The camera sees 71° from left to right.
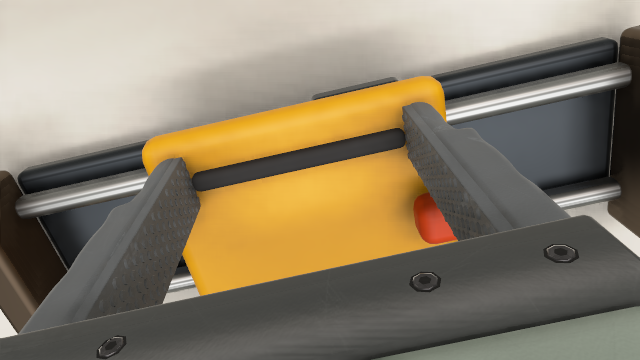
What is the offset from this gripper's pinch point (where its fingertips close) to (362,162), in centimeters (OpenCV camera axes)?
(2.7, 0.2, 0.2)

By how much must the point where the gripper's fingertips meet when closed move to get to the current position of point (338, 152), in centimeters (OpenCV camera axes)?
(1.7, -0.2, -0.6)

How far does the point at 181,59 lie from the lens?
212 mm

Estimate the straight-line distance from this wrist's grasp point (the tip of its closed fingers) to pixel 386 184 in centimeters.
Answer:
4.0

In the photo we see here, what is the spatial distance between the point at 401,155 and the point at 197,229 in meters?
0.095

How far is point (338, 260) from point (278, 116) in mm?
74

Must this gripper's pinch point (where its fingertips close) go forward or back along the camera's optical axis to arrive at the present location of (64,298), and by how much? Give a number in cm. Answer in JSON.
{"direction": "back", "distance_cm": 8.0}

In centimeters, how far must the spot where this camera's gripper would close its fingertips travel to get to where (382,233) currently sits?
5.4

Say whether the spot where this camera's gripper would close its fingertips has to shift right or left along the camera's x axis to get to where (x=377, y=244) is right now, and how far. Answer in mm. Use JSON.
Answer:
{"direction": "right", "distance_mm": 36}

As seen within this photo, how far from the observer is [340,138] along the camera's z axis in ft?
0.599

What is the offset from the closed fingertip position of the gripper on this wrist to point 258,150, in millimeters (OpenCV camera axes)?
(-16, -3, -2)

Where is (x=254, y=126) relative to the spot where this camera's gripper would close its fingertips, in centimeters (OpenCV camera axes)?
(-1.7, -1.2, -0.5)

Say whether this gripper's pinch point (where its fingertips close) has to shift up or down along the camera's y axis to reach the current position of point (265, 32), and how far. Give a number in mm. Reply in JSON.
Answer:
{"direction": "up", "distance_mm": 60}

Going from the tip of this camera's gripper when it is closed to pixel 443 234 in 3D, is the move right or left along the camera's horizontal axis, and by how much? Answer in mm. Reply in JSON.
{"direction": "right", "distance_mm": 60}

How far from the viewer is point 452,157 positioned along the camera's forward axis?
12.8cm

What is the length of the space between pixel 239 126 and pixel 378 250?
0.085 meters

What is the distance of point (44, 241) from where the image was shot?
22.8 centimetres

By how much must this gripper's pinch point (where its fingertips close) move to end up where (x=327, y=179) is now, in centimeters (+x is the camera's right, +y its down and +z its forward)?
(1.3, 0.9, 0.5)

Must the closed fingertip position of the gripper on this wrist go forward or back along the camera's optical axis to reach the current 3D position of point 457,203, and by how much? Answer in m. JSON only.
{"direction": "back", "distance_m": 0.063}

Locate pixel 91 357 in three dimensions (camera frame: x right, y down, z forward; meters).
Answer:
(-0.036, 0.028, 0.070)
